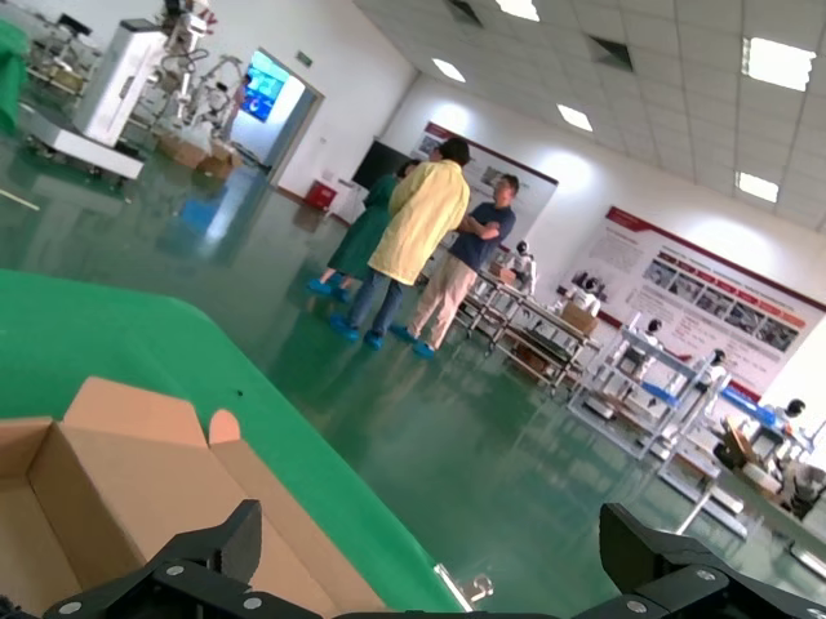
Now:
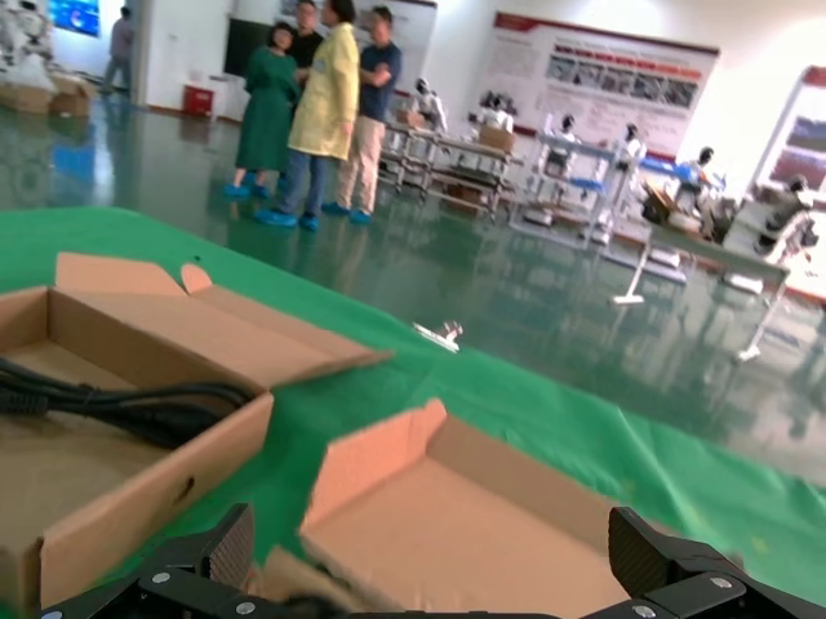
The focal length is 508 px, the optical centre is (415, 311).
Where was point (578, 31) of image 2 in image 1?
[687, 246]
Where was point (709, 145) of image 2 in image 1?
[801, 398]
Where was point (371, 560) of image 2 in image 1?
out of view
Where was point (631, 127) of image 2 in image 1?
[720, 352]
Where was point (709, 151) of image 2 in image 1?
[799, 404]
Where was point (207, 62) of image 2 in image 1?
[341, 168]
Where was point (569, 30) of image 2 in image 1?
[678, 242]
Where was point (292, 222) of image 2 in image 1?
[354, 336]
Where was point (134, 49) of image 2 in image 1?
[288, 140]
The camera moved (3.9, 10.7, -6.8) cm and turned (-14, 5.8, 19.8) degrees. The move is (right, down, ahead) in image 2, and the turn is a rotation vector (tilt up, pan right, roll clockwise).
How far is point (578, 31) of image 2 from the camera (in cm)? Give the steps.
In image 1: (687, 246)
Lens distortion: small
Corrected for the turn = (687, 246) rotated by (14, -5.8, -19.8) degrees = (584, 36)
Parallax in x = 584 - 578 = 6 px, too small to triangulate
Depth ~ 492.1 cm
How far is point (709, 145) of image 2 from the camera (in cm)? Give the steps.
In image 1: (801, 398)
Lens distortion: small
Corrected for the turn = (801, 398) rotated by (14, -5.8, -19.8) degrees = (718, 153)
Parallax in x = 718 - 709 = 9 px, too small to triangulate
Depth ~ 453.7 cm
